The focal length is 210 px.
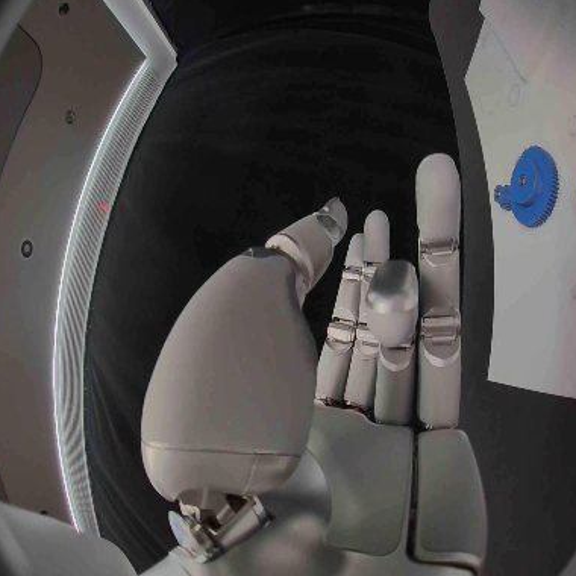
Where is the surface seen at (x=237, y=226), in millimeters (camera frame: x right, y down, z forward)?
(-175, -168, 689)

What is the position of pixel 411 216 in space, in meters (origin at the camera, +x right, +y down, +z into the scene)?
(0.359, -0.170, 0.523)

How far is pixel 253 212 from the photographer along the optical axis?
0.68 meters

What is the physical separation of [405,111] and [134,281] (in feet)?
4.19

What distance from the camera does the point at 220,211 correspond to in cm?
72.2

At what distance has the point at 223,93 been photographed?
33.55 inches

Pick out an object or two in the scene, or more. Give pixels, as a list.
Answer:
- gear (531, 179)

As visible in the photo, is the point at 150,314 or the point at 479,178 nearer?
the point at 479,178

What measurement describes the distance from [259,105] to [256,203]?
41.0 centimetres

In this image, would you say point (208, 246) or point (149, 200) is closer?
point (208, 246)

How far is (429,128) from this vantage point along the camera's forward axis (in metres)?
0.53

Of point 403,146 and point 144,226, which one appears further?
point 144,226

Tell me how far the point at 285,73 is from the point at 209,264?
2.501ft

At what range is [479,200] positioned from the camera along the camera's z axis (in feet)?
0.69

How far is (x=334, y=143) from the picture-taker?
0.63m

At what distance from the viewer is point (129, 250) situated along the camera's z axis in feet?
2.88

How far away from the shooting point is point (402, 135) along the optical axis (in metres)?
0.56

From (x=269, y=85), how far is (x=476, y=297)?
996mm
